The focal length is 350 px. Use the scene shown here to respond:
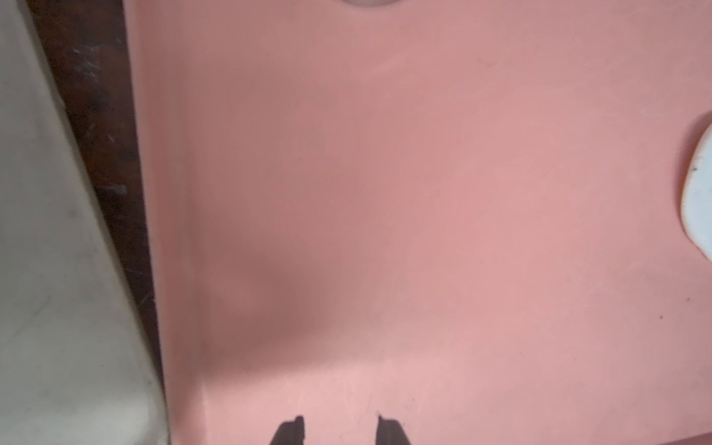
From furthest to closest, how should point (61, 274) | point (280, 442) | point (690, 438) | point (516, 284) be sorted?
point (690, 438) > point (516, 284) > point (61, 274) > point (280, 442)

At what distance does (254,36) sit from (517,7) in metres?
0.096

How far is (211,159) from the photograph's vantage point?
0.362ft

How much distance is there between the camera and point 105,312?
0.346 feet

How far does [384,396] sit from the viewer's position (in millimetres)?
134

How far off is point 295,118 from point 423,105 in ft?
0.152

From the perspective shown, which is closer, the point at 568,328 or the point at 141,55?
the point at 141,55

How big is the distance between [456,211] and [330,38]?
0.239 ft

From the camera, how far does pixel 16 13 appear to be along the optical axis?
0.289ft

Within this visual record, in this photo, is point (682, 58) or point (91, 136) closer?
point (91, 136)

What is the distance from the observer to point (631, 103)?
0.153 m

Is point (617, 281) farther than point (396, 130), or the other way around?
point (617, 281)

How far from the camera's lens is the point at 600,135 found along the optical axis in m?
0.150

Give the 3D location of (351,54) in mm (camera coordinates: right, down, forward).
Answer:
(-2, -53, 120)

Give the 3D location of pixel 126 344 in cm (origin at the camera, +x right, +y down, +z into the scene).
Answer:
(-7.6, 3.8, 10.8)

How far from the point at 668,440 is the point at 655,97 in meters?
0.158

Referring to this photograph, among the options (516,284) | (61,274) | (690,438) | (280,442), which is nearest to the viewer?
(280,442)

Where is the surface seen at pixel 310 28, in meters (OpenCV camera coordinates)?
(-0.015, -0.059, 0.116)

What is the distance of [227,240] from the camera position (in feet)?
0.374

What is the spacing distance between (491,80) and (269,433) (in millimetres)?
148

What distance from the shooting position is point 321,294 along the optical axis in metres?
0.124

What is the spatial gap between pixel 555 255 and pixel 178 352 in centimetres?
14.9

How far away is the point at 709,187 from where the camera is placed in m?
0.163
